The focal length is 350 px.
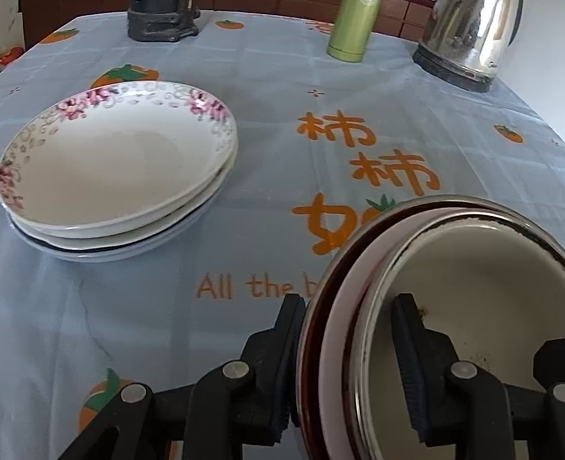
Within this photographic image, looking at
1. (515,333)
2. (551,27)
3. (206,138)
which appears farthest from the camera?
(551,27)

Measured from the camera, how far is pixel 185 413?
0.238 ft

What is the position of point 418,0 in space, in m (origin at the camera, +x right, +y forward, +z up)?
(0.839, 1.801, 1.540)

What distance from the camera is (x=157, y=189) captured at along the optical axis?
239 mm

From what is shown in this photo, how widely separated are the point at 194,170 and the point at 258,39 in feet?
1.20

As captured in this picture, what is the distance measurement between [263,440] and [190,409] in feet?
0.06

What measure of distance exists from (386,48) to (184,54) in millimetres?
378

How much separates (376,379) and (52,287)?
19.1cm

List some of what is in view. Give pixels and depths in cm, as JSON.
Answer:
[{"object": "steel kettle", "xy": [474, 22], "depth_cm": 43.4}, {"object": "green flask", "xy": [362, 5], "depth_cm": 41.4}, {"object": "table", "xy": [253, 75], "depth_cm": 39.5}]

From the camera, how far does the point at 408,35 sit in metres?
1.92

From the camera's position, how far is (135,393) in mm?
73

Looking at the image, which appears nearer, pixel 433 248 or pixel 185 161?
pixel 433 248

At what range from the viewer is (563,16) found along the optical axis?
49.23 inches

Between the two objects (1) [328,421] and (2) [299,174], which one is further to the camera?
(2) [299,174]

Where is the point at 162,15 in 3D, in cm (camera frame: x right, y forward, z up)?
(-19.6, 42.7, 31.3)

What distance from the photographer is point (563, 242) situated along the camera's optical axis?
260 millimetres

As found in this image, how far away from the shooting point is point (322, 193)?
0.27 meters

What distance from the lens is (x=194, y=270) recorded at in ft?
0.67
